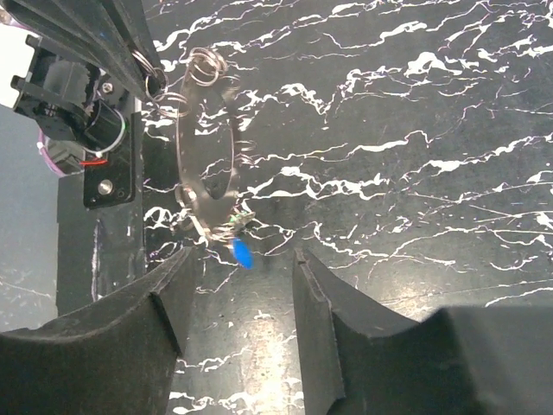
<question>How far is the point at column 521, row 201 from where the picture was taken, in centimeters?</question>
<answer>Looks like 36.7 cm.</answer>
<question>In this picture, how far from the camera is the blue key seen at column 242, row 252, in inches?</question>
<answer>Roughly 15.9 in from the viewpoint.</answer>
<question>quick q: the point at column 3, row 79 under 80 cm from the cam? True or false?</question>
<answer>true</answer>
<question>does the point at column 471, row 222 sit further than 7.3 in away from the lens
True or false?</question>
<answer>true</answer>
